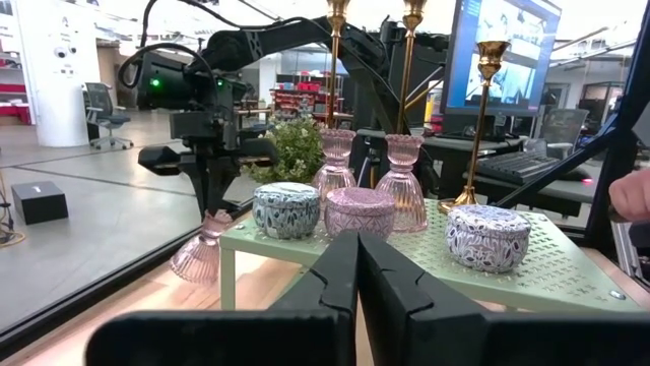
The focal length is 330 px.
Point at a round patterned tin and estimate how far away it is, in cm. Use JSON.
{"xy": [285, 201], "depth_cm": 31.1}
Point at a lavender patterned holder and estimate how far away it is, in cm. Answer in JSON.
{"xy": [360, 209], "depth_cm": 30.1}
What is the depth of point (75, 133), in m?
3.989
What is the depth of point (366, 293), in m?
0.090
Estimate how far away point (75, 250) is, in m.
2.212
